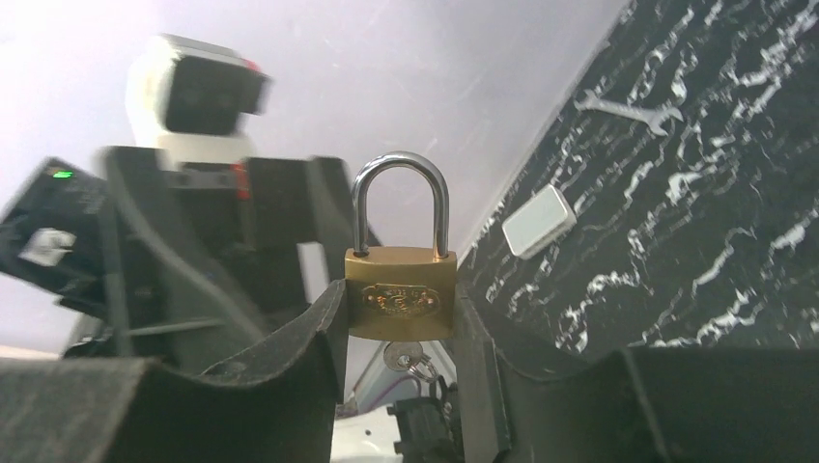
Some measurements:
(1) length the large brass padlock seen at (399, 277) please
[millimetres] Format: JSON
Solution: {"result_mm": 61}
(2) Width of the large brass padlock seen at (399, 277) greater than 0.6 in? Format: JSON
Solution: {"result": true}
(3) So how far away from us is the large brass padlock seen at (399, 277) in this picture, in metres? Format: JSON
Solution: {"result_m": 0.135}
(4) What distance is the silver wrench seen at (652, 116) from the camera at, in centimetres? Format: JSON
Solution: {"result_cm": 54.8}
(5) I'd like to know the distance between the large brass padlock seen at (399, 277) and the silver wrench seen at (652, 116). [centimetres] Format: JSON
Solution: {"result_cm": 55.2}
